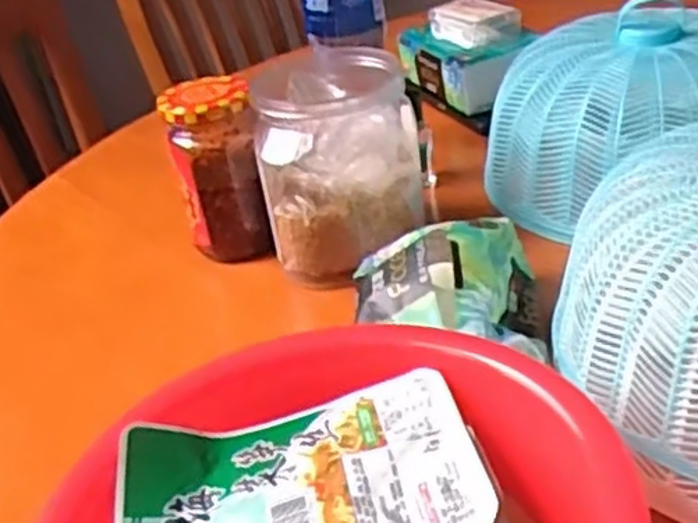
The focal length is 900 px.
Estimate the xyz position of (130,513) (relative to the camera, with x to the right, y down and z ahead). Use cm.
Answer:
(-9.2, 10.7, 38.5)

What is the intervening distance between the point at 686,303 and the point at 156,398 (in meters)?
0.245

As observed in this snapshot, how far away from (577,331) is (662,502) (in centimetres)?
9.4

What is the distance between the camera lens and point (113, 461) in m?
0.398

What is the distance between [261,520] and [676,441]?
186mm

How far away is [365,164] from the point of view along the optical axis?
592 millimetres

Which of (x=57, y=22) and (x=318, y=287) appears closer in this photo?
(x=318, y=287)

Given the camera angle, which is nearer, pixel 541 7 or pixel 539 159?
pixel 539 159

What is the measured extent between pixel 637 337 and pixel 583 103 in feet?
0.796

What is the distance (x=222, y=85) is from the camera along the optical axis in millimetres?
652

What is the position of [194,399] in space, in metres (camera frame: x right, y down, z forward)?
(-0.073, 0.066, 0.430)

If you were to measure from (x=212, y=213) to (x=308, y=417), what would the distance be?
25.9cm

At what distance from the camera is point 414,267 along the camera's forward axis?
1.658 ft

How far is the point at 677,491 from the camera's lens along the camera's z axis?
40.2 cm

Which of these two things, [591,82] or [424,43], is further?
[424,43]

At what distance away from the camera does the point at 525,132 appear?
63.2cm

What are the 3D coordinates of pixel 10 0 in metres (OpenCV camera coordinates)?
(-0.410, -0.316, 1.106)

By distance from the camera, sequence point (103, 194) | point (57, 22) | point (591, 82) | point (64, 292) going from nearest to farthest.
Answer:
point (591, 82) → point (64, 292) → point (103, 194) → point (57, 22)

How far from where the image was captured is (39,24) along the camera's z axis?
113.3 centimetres

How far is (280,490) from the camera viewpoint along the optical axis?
0.374 metres

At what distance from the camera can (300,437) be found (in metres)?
0.414

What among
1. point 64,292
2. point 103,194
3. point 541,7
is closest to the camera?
point 64,292

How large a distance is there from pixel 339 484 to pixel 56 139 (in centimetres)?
93.1
